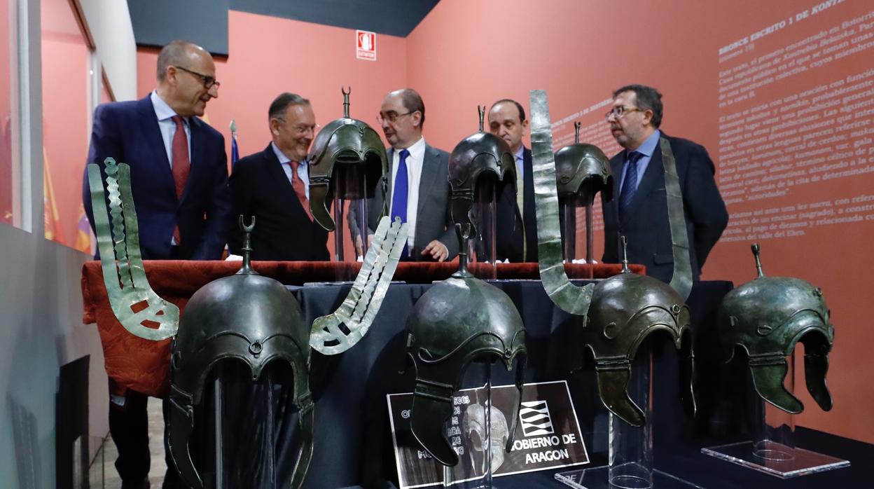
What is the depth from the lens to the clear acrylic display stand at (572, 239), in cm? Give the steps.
Edges: (591, 198), (592, 279)
Actual span parallel to the image plane ≈ 36.1 cm
Span in pixels = √((592 − 591)² + (279 − 198)²) = 81 px
Focal length ≈ 630 px
Distance = focal length × actual span ÷ span in pixels = 630 × 36.1 ÷ 81 = 280.8 cm
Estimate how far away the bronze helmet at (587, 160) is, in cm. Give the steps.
Edges: (579, 122), (579, 207)
Actual span parallel to the image plane ≈ 36.8 cm
Span in pixels = 207 − 122 = 85 px
Distance = focal length × actual span ÷ span in pixels = 630 × 36.8 ÷ 85 = 272.8 cm
